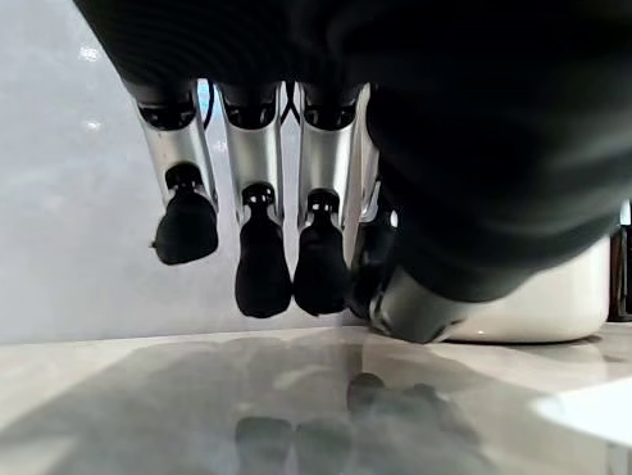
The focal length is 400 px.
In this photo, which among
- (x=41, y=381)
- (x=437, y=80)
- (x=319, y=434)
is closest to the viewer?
(x=437, y=80)

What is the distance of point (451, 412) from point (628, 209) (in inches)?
7.11

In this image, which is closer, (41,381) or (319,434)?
(319,434)

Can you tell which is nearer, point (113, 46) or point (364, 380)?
point (113, 46)

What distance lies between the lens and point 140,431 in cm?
8.1

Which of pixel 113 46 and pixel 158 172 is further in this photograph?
pixel 158 172

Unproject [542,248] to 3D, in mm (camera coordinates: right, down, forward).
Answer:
(36, 2, 66)

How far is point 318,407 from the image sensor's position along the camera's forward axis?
0.095 m

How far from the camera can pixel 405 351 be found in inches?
5.62

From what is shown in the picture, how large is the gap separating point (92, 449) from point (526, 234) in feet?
0.284

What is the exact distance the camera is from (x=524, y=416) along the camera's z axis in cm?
9.0

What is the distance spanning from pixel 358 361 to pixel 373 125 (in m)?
0.083

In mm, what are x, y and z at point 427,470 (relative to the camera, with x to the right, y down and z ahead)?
(20, 41, 69)

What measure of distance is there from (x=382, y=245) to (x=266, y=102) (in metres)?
0.056

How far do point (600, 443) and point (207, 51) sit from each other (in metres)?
0.104

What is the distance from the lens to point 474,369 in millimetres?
125

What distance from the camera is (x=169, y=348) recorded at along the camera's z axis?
0.479ft

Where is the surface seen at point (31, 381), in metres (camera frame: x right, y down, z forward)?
(-0.083, 0.042, 0.112)

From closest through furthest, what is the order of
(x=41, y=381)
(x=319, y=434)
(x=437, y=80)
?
(x=437, y=80) → (x=319, y=434) → (x=41, y=381)

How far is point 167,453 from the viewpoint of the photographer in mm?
72

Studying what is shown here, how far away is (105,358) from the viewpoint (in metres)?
0.133

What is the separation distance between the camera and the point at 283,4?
0.193 feet

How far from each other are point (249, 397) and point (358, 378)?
32 mm
